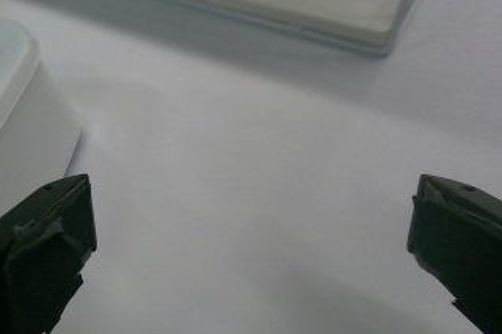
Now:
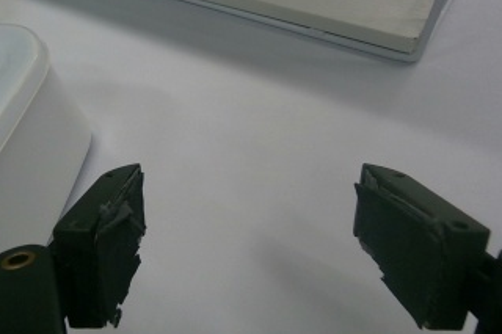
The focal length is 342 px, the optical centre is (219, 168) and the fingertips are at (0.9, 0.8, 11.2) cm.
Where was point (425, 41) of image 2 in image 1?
[395, 35]
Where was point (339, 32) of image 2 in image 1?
[316, 27]
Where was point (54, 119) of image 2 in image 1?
[44, 113]
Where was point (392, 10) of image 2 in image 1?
[365, 6]
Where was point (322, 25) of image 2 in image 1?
[300, 21]
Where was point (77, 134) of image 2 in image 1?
[65, 129]
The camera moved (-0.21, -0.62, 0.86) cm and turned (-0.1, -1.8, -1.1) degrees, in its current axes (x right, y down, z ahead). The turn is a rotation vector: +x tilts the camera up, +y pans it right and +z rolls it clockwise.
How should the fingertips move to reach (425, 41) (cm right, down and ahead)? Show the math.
In image 1: (395, 35)
Lens distortion: small, but the point shifts too little to triangulate reliably
Depth by eye: about 17.8 cm
Right of the camera: about 10.9 cm
Down from the camera: about -6.7 cm
From the fingertips = (right, down, depth) - fingertips = (10.9, -6.7, 17.8) - (0.9, 0.8, 11.2) = (10.0, -7.5, 6.6) cm
Between the fingers? no
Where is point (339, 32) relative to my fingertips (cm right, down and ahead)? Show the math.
In image 1: (316, 27)
Lens distortion: small
Without the rotation = (316, 27) rotated by (0.1, 1.8, 1.1) degrees = (331, 27)
Disparity in x = 331 - 339 = -8 px, too small to triangulate
Depth by eye: about 19.7 cm
Right of the camera = (x - centre x) * depth / focal length = (339 - 219) * 19.7 / 342 = 6.9 cm
Down from the camera = (y - centre y) * depth / focal length = (32 - 168) * 19.7 / 342 = -7.8 cm
From the fingertips = (right, down, depth) - fingertips = (6.9, -7.8, 19.7) - (0.9, 0.8, 11.2) = (6.0, -8.6, 8.5) cm
Between the fingers? no
